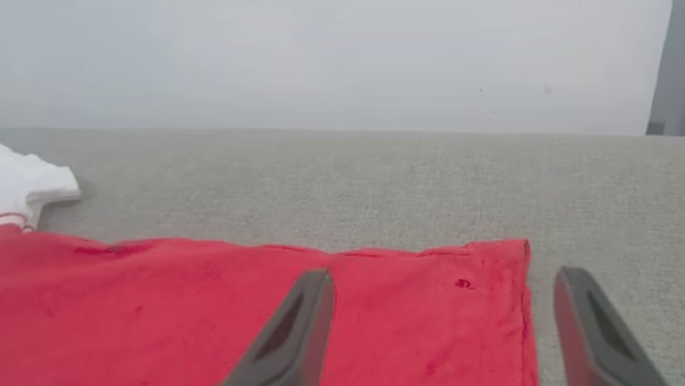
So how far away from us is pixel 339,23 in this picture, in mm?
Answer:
~542mm
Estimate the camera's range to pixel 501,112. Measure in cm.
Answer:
~54.8cm
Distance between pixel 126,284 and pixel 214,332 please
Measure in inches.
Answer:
~2.6in
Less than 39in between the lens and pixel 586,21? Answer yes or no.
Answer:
Yes
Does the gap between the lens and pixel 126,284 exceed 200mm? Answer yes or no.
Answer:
Yes
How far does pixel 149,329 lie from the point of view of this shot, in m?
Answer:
~0.280m
